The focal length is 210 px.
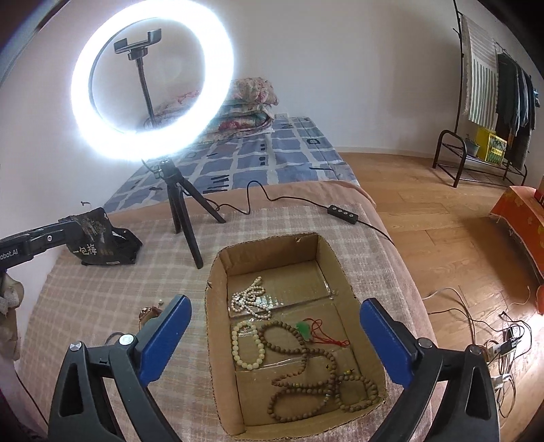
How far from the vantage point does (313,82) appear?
1.193 metres

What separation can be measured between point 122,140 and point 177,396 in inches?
15.15

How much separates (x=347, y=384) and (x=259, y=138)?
1030 millimetres

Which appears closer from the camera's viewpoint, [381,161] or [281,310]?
[281,310]

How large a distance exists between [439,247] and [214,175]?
1.016 meters

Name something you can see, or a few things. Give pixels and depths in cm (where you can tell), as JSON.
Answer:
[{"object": "bed", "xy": [102, 306], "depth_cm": 30.8}, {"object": "glowing ring light", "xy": [153, 85]}]

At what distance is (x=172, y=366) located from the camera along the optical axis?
23.5 cm

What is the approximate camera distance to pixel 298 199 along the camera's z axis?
0.498 metres

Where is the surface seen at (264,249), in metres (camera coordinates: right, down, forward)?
(-0.015, 0.020, 0.327)

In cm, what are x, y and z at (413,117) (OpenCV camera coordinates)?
(118.6, -100.7, 127.0)

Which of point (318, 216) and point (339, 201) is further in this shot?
point (339, 201)

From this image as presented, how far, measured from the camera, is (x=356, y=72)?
3.609ft

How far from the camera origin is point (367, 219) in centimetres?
42.6

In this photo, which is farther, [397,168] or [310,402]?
[397,168]

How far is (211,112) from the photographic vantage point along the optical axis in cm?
24.7

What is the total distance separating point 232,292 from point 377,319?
0.873ft

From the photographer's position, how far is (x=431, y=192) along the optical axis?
3.510ft

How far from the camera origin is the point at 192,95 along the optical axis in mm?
839
